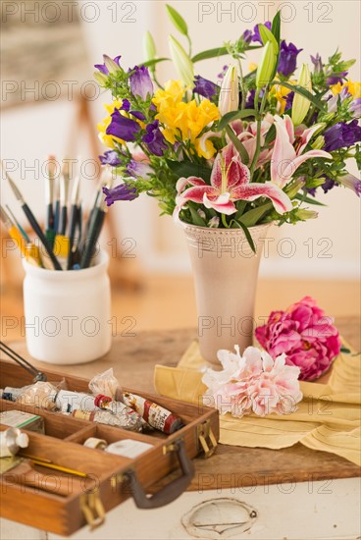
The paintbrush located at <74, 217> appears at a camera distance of 2.21 meters.
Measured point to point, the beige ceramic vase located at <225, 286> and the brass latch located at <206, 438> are 0.28 meters apart.
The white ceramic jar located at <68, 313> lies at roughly 2.17 meters from the camera.
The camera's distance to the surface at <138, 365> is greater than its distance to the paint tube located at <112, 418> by 0.29 meters.
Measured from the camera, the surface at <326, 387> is 2.04 meters away.
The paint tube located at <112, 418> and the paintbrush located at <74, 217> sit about 0.44 meters from each other.
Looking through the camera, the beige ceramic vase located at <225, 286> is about 2.06 meters away.
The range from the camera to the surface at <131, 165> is 1.98 meters.
